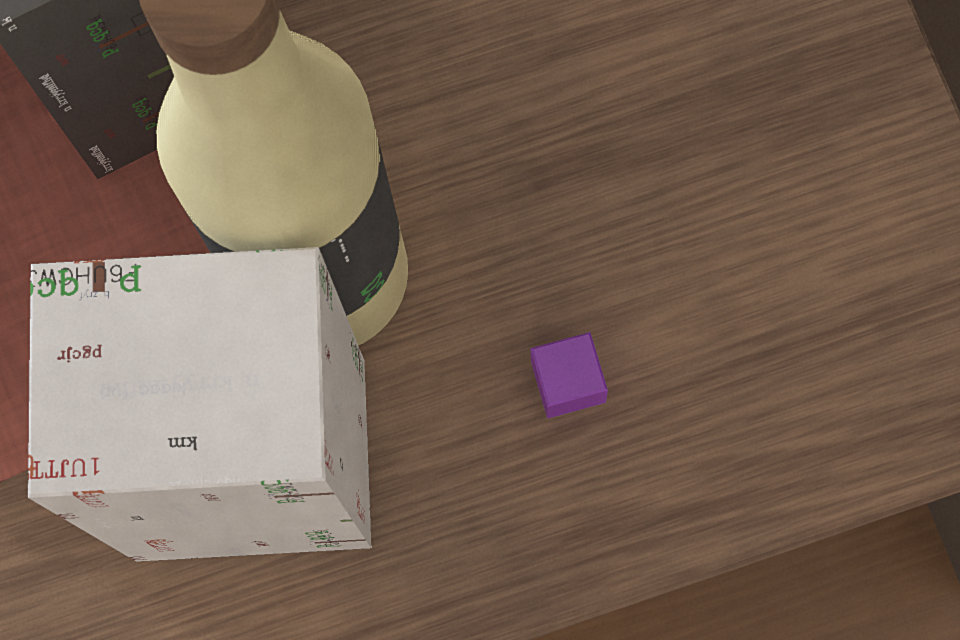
The z-distance from the camera to the cube at (568, 375) is 60.3 cm.
The camera is separated from the bottle at (277, 149) by 46.8 cm.
The camera depth at the box at (199, 405) is 48.7 cm.
For the spot at (123, 286) versus the spot at (382, 109), closer to the camera is the spot at (123, 286).
